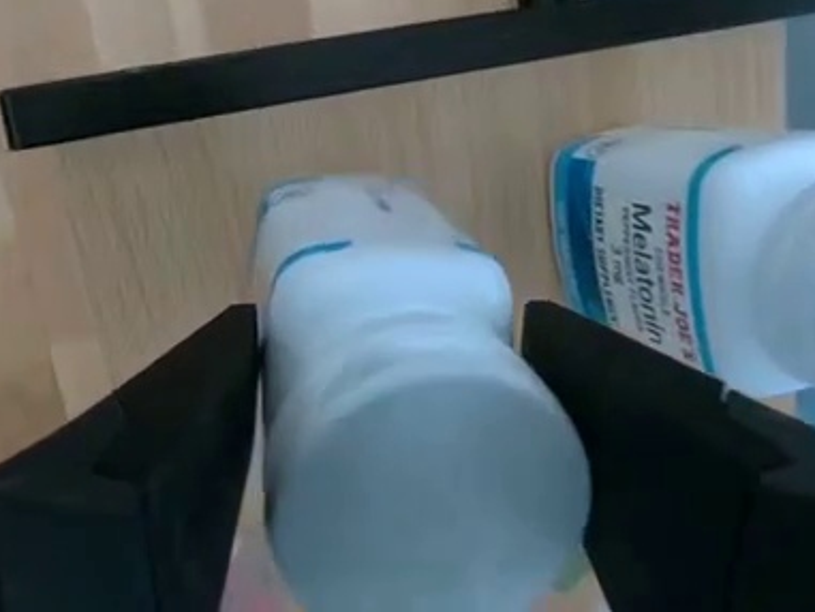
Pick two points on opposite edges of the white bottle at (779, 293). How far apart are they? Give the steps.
True size ≈ 4.9 cm
Edges: (777, 391), (783, 133)
Apparent size = sqrt((783 - 777)^2 + (391 - 133)^2) = 258 px
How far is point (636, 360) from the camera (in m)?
0.086
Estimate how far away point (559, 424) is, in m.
0.076
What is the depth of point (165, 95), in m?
0.127
